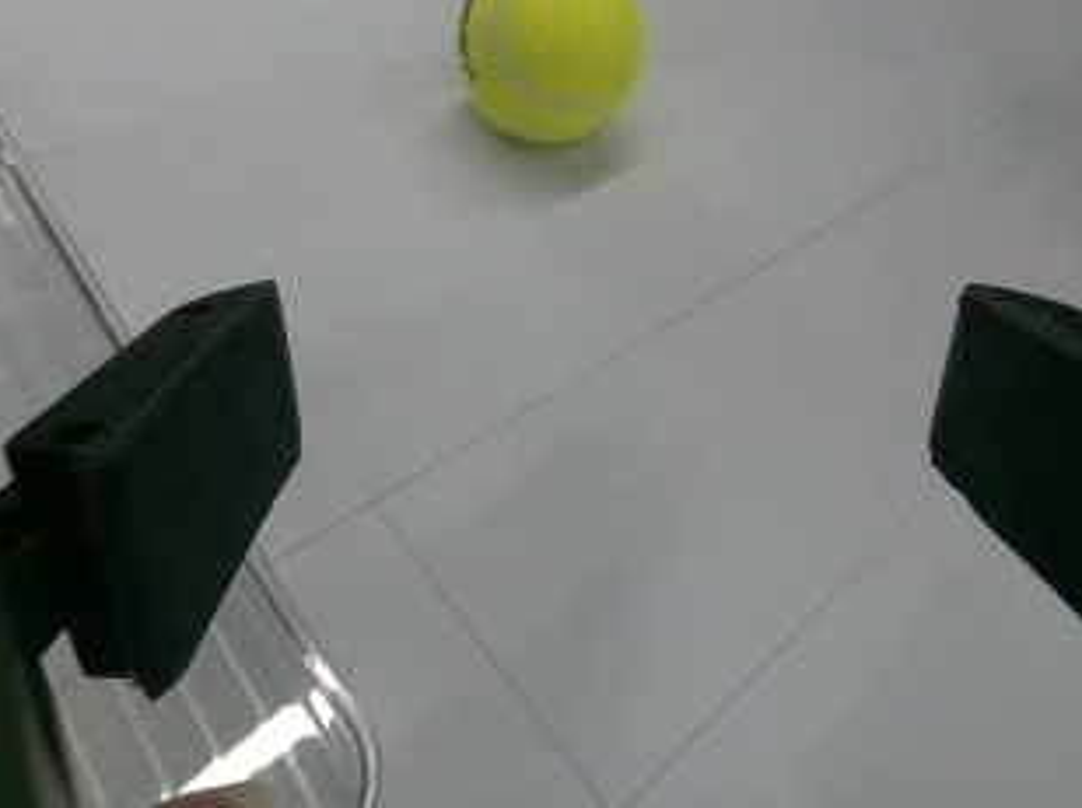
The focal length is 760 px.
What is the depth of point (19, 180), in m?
0.240
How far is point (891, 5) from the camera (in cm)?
41.6
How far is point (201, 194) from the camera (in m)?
0.248
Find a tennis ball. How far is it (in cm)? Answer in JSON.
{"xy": [548, 22], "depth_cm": 24.4}
